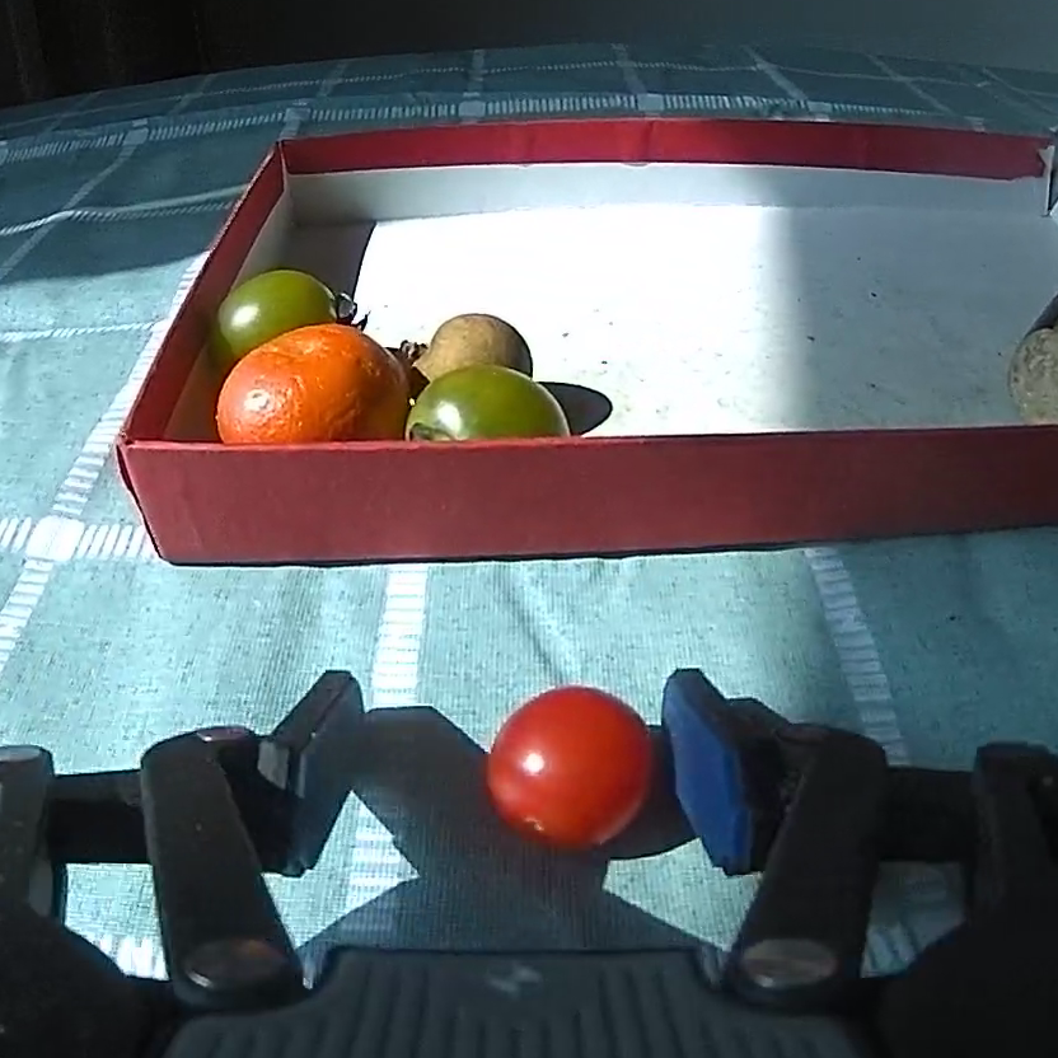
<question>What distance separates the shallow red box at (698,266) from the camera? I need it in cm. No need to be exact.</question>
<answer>31</answer>
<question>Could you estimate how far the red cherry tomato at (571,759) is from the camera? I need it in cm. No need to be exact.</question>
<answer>14</answer>
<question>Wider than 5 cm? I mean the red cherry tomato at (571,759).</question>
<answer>No</answer>
